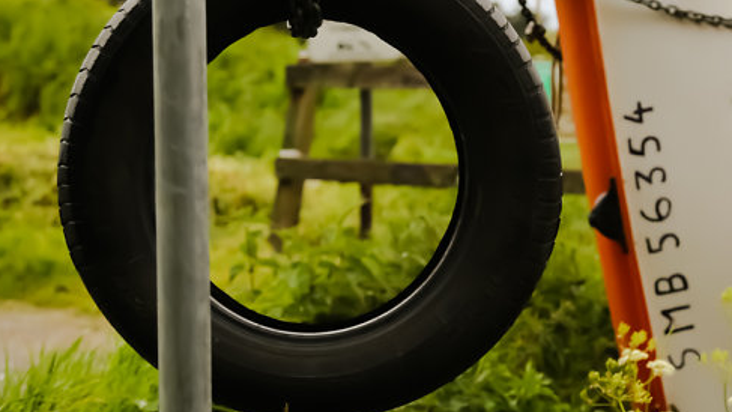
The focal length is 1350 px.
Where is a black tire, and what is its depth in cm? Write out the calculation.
Pixel: (465, 251)
Edge pixels: (57, 182), (556, 178)
Size in the image = √((556 - 57)² + (182 - 178)²) = 499 px
Physical size ≈ 62.4 cm
Distance from the camera = focal length × physical size / size in the image = 1350 × 62.4 / 499 = 168.8 cm
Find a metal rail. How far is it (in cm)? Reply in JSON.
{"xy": [188, 134], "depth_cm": 148.3}
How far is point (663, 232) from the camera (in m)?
2.840
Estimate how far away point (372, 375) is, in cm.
170.5
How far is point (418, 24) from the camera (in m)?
1.674
